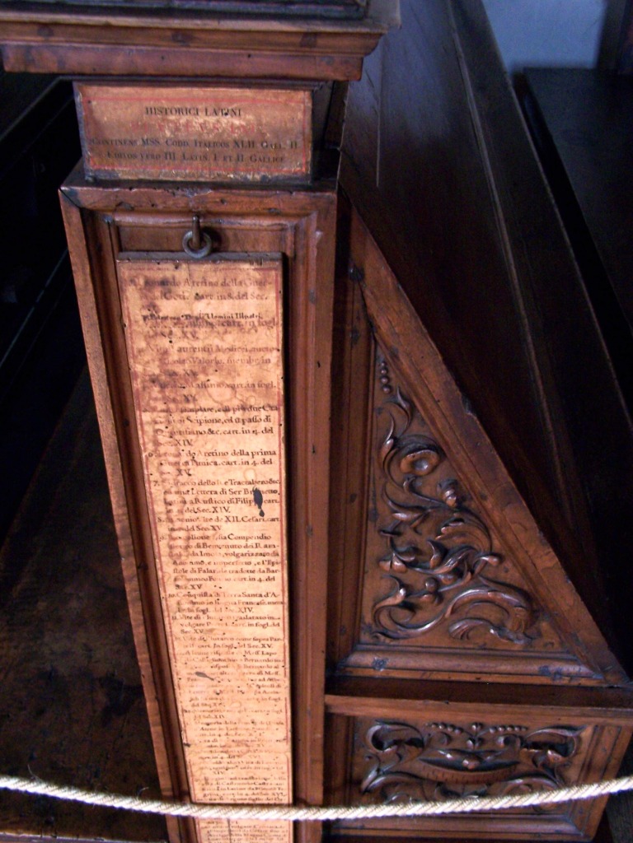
Input: i need the depth for the printed plaque seen at (195, 133)
a. 0.65 m
b. 1.07 m
Output: b
Input: Depth to the carved foliage ornament seen at (434, 542), please.
a. 3.76 m
b. 1.35 m
c. 2.67 m
d. 1.90 m
Output: b
Input: I want to know how far the carved foliage ornament seen at (434, 542) is from the printed plaque seen at (195, 133).
a. 1.05 m
b. 0.53 m
c. 0.13 m
d. 0.26 m
Output: b
Input: Would point (472, 602) be farther from the viewpoint than point (150, 349)?
a. No
b. Yes
Output: b
